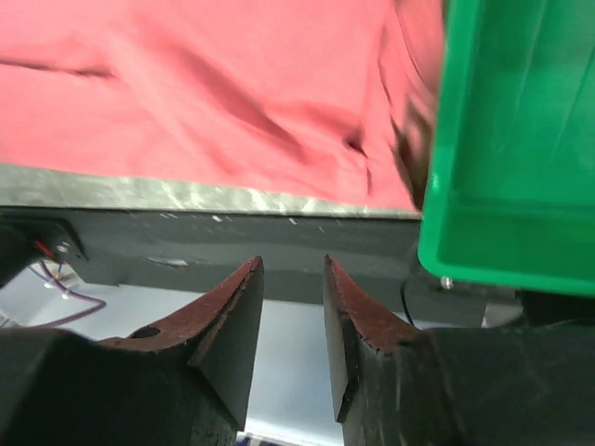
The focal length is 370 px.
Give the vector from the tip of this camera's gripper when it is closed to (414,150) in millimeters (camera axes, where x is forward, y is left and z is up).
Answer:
(83, -75, 64)

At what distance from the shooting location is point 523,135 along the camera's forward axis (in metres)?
0.223

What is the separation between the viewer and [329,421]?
0.477 m

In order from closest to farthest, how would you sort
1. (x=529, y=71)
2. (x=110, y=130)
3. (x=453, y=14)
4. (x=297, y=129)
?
(x=453, y=14) < (x=529, y=71) < (x=297, y=129) < (x=110, y=130)

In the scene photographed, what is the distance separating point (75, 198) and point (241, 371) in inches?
15.05

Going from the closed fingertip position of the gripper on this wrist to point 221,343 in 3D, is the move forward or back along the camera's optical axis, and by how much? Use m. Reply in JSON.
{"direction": "back", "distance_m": 0.065}

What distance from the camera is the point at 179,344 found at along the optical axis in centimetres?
6.5

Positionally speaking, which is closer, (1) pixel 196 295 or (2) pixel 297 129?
(2) pixel 297 129

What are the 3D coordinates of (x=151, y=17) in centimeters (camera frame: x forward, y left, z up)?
(24.4, 10.4, 13.8)

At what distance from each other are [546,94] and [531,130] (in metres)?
0.022

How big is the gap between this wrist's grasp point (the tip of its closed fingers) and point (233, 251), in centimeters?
23.8

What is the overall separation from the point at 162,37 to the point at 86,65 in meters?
0.078

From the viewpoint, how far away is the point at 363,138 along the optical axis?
0.781 ft

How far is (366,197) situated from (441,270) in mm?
74

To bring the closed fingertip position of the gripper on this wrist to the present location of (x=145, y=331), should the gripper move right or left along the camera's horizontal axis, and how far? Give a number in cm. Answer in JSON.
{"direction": "left", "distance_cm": 2.9}

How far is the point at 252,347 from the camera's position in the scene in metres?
0.129

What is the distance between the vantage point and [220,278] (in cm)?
41.0

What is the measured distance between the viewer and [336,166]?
27.0 centimetres

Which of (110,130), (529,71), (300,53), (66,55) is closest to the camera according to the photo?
(529,71)

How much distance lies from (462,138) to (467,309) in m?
0.176

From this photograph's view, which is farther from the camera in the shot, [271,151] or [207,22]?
[271,151]

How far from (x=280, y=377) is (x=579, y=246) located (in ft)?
1.306

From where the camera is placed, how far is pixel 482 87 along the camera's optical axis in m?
0.212

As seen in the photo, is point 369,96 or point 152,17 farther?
point 152,17

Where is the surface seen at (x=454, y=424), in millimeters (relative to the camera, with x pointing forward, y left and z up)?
(31, -13, -17)

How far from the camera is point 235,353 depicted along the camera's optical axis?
0.331 ft

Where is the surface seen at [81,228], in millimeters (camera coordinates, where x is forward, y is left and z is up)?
(432, 267, -8)
